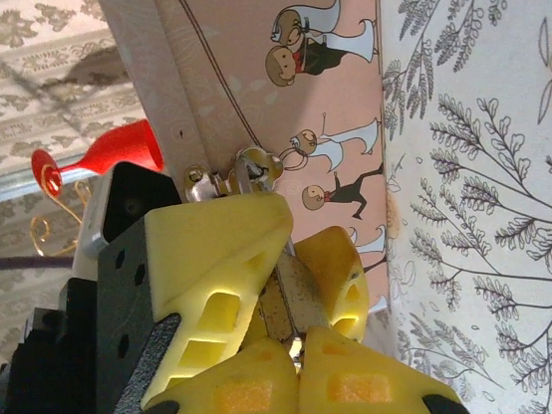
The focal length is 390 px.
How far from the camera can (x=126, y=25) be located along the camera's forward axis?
0.356 ft

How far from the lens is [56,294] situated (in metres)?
0.795

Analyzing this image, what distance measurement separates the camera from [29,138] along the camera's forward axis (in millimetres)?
738

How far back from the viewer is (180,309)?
0.087 m

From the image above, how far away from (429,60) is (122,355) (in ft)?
0.375

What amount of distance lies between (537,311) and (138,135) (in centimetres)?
57.2

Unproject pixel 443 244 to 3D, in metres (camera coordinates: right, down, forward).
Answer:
(0.059, 0.013, 0.134)

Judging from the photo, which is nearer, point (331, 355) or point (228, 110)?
point (331, 355)

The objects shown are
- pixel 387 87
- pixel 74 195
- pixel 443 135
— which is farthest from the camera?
pixel 74 195

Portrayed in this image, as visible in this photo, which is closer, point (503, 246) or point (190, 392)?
point (190, 392)

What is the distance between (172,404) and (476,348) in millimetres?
113

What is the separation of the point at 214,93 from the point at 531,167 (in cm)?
9.3

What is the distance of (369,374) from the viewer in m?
0.070

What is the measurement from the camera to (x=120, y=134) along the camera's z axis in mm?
588

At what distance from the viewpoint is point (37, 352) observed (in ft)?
0.391

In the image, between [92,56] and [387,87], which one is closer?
[387,87]

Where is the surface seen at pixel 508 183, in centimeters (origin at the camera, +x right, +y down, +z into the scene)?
(5.7, -0.6, 9.2)

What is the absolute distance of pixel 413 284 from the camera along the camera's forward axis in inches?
6.90

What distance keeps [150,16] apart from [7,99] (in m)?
0.657

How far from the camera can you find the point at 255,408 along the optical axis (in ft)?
0.206

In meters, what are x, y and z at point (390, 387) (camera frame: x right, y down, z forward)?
(0.020, 0.031, 0.066)

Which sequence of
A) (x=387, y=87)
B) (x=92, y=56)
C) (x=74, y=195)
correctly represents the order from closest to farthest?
(x=387, y=87)
(x=92, y=56)
(x=74, y=195)

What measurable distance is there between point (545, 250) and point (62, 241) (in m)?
0.894
